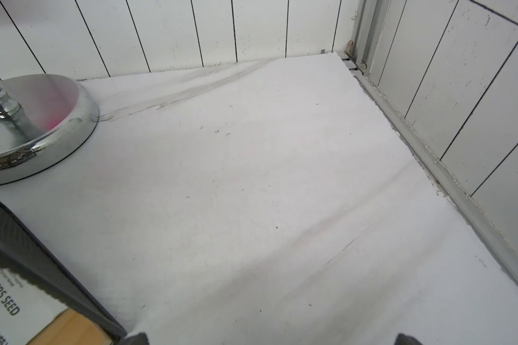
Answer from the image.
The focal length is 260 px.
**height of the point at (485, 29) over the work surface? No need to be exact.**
0.08m.

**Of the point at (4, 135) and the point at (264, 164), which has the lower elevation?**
The point at (264, 164).

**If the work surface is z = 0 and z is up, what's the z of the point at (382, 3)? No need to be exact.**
0.06m.

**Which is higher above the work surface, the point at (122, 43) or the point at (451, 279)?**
The point at (122, 43).

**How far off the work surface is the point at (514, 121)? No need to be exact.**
0.04m.

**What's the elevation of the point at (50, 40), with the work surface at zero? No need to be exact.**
0.03m.

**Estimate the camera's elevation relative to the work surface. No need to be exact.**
0.17m.

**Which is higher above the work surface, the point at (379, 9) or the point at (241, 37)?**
The point at (379, 9).

